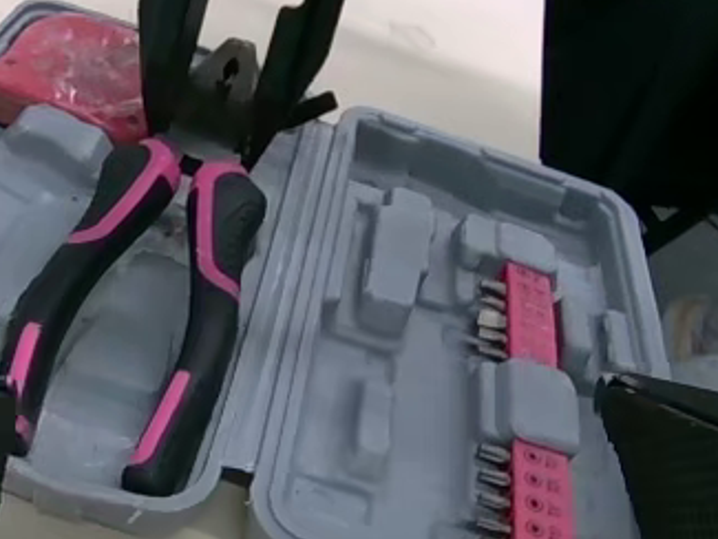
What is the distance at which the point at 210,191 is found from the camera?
254 millimetres

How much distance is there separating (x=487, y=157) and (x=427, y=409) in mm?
125

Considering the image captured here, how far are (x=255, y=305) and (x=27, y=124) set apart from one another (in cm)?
9.9

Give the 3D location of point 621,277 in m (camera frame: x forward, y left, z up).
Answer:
(0.322, -0.092, -0.004)

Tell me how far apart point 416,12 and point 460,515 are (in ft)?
1.040

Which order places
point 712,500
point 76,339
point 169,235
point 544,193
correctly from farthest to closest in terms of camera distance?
point 544,193
point 169,235
point 76,339
point 712,500

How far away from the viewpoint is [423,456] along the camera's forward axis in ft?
0.787

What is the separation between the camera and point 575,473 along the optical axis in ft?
0.831

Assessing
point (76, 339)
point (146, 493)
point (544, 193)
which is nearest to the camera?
point (146, 493)

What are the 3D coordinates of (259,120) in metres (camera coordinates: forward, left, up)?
(0.289, 0.034, 0.049)

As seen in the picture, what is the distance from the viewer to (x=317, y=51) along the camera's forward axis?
11.06 inches

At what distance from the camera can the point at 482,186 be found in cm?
34.4

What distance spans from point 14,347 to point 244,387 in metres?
0.061

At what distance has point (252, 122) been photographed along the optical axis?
290 millimetres

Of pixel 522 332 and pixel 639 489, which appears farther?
pixel 522 332

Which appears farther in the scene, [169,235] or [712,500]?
[169,235]

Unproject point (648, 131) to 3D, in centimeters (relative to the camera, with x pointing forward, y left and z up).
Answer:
(91.4, -28.4, 13.5)

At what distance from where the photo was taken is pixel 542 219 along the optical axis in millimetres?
348

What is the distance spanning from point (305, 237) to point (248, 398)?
7.0 cm

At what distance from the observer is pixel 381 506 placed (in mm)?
222

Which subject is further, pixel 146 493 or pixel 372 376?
pixel 372 376

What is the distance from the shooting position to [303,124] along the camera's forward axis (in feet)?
1.060

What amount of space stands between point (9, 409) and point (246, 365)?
145mm
